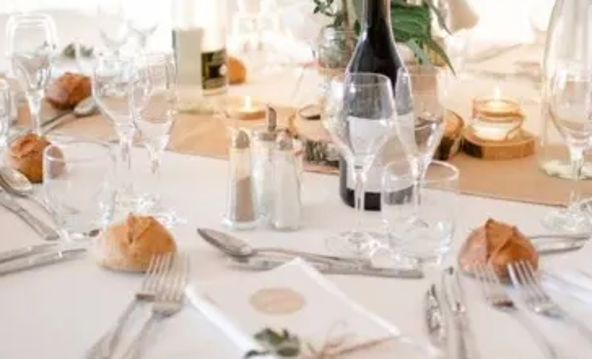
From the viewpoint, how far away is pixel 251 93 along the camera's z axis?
2379 millimetres

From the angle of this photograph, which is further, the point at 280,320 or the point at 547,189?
the point at 547,189

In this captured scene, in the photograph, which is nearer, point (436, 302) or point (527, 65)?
point (436, 302)

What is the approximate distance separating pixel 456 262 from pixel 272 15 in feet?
7.97

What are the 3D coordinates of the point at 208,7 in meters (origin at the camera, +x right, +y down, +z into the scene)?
(-0.17, -0.34, 2.26)

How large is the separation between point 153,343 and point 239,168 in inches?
15.8

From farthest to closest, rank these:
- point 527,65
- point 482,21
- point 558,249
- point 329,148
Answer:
point 482,21, point 527,65, point 329,148, point 558,249

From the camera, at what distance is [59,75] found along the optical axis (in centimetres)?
235

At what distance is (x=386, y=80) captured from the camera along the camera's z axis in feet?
5.18

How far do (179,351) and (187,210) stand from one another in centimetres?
47

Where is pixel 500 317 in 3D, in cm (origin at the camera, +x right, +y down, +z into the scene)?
(24, 16, 135)

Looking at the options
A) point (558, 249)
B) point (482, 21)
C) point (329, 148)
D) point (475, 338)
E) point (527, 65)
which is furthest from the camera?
point (482, 21)

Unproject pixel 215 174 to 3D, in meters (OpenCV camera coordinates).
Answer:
(-0.13, -0.01, 1.89)

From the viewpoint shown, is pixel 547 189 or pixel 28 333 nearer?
pixel 28 333

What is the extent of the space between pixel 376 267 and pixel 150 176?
0.52 m

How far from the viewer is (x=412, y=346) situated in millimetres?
1241

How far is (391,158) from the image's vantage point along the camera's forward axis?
1710 millimetres

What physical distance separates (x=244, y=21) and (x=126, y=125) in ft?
6.16

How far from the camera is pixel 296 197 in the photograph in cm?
163

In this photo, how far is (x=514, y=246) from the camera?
1.44 m

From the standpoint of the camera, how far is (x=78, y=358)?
1.27 m

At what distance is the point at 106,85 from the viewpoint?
1.80m

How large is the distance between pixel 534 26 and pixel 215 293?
8.56ft
